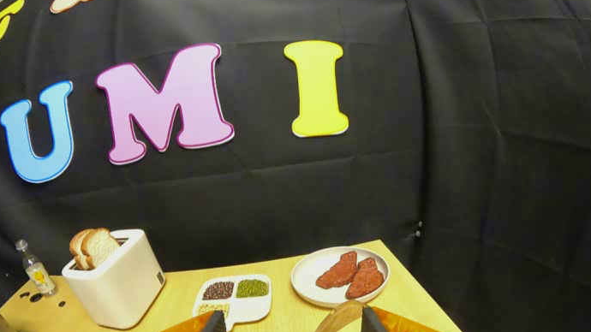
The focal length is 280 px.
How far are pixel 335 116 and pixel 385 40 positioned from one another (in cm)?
36.2

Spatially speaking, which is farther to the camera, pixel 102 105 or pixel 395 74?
pixel 395 74

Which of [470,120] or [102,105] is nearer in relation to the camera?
[102,105]

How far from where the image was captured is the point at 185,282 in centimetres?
54.7

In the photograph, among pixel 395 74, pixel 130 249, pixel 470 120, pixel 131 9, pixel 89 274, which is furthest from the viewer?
pixel 395 74

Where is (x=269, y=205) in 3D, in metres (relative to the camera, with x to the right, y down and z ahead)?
(-0.072, 0.124, 0.743)

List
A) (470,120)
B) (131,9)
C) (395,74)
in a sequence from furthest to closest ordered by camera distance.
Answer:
(395,74)
(470,120)
(131,9)

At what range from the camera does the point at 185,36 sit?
61.1 centimetres

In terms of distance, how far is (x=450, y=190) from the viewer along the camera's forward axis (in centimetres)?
78.6

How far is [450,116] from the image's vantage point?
75.9 cm

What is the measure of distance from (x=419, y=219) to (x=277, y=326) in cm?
72.7

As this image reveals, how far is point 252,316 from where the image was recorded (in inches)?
16.09

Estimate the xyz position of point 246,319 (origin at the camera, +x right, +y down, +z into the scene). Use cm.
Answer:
(-8.6, 30.2, 40.1)

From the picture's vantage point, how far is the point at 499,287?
0.583m

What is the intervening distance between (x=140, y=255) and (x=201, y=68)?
1.745 feet

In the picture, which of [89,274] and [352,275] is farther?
[352,275]

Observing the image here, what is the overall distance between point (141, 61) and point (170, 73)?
0.322 feet

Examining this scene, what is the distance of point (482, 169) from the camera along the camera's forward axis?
67.3cm

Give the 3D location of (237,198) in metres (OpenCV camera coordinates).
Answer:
(-0.154, 0.096, 0.714)

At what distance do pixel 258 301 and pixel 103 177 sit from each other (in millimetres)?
539

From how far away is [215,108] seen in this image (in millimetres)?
665

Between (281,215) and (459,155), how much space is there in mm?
590

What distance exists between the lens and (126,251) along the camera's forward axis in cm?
43.8
